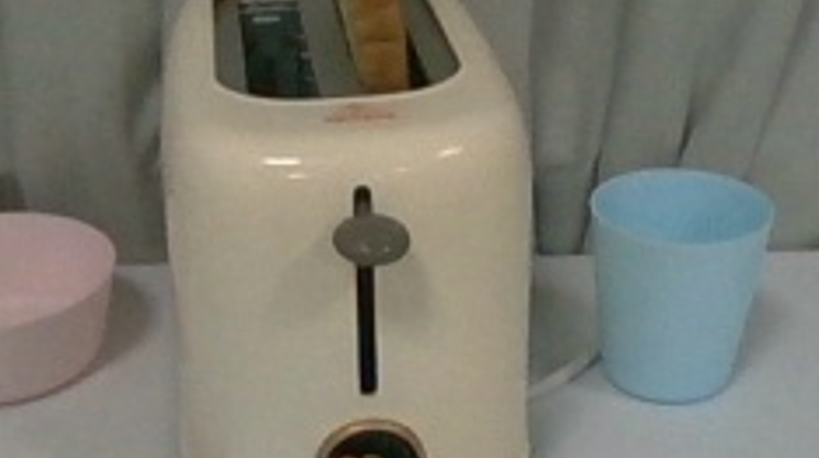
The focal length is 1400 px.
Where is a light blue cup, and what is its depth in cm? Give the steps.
Pixel: (677, 281)
Opposite edges: (659, 403), (688, 171)
Size in pixels = sqrt((688 - 659)^2 + (403 - 171)^2) = 234 px
Physical size: about 10.4 cm
Distance from the camera = focal length * physical size / size in pixels = 1400 * 10.4 / 234 = 62.2 cm
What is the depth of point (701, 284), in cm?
56.9
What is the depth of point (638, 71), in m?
0.65
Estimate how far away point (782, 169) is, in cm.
69.0
